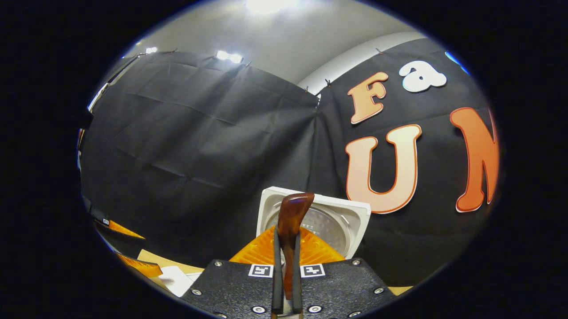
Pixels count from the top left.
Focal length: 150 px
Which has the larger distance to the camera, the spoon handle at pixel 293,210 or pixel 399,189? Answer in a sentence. That would be pixel 399,189.
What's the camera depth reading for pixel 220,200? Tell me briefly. About 0.662 metres from the camera.
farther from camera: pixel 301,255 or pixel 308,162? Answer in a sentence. Pixel 308,162 is deeper.
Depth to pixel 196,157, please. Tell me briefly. Close to 0.613 metres.
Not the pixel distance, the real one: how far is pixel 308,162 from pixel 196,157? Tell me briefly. Estimated: 0.635 metres.
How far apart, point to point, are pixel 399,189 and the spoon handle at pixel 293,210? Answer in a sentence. They're about 0.382 metres apart.
